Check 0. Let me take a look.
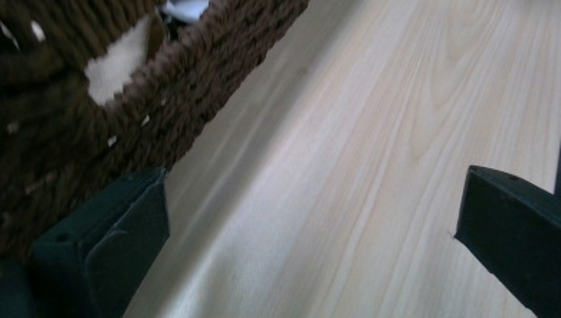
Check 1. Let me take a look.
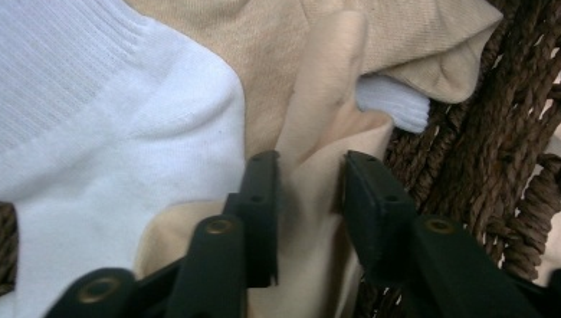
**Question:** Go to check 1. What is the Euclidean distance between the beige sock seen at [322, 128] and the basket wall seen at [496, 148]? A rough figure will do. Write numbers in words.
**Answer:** Seven centimetres.

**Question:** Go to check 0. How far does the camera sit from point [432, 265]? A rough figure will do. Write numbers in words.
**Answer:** Fourteen centimetres.

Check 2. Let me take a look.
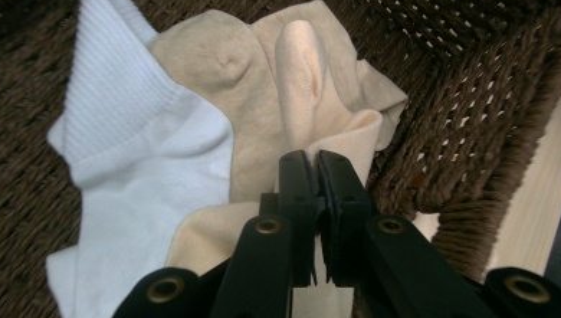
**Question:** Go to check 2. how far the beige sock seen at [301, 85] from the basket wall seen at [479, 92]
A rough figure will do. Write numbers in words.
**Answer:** Twelve centimetres.

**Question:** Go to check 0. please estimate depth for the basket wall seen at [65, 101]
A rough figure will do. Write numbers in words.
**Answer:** Eight centimetres.

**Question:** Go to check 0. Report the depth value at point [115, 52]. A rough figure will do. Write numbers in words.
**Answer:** Fifteen centimetres.

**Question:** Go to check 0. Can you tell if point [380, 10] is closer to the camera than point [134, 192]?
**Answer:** No.

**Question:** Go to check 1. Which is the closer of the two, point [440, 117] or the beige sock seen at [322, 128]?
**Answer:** The beige sock seen at [322, 128].

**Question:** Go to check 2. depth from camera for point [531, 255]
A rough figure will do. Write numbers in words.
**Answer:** Twenty-six centimetres.

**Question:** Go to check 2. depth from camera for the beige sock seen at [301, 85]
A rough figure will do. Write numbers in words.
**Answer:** Thirteen centimetres.

